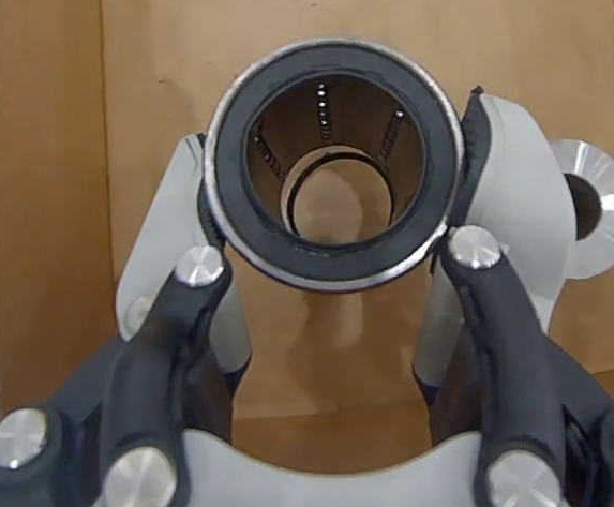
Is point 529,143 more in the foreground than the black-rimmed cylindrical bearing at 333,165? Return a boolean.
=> True
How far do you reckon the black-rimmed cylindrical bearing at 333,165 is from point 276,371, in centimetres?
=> 7.5 centimetres
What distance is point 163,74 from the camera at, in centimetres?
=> 19.3 centimetres
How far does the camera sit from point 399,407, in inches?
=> 7.4 inches
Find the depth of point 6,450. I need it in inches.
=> 3.1 inches
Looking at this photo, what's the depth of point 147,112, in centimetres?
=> 19.4 centimetres
